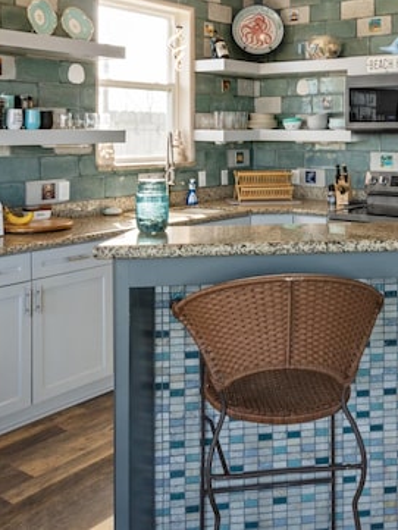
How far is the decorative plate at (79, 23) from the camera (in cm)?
406.6
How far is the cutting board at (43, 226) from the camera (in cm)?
371.7
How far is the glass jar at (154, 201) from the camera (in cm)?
222.5
